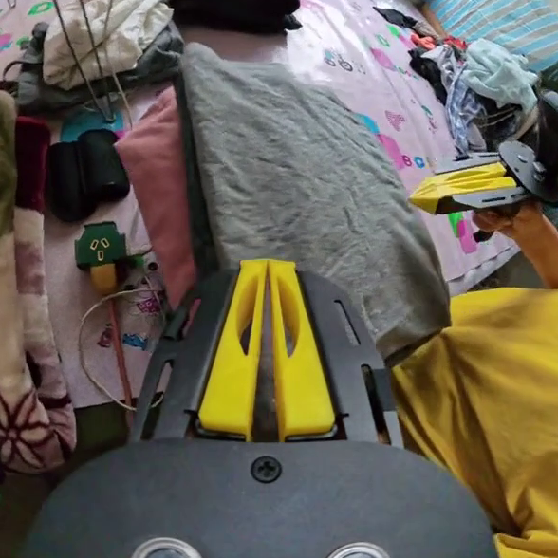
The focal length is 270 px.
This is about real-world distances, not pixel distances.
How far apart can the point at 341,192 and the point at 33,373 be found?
0.472 meters

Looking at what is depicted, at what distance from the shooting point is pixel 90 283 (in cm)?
37.7

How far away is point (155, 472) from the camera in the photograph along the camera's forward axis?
1.76 inches

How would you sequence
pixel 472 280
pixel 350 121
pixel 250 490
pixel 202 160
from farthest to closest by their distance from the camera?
1. pixel 472 280
2. pixel 350 121
3. pixel 202 160
4. pixel 250 490

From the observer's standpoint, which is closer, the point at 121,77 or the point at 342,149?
the point at 342,149

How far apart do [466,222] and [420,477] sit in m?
1.097

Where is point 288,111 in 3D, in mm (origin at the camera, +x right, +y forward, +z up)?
(12, 250, 176)

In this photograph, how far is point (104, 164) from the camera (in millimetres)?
381

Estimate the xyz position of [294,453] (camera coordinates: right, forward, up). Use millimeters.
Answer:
(4, 52, -38)

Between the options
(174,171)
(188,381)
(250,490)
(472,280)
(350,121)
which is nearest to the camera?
(250,490)

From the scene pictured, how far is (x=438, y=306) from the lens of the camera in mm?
307

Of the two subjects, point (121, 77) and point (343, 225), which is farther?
point (121, 77)

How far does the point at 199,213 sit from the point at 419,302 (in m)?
0.266

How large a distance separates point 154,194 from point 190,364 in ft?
0.772

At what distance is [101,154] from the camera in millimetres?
381

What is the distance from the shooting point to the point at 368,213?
284 millimetres

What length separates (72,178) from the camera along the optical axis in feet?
1.175

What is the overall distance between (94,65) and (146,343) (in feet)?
1.804

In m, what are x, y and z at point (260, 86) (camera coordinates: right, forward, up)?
(-0.016, 0.237, 0.201)

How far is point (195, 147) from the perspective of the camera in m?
0.199

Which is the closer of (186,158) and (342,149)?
(186,158)

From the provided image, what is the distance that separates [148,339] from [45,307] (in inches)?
6.97

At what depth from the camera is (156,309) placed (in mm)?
409
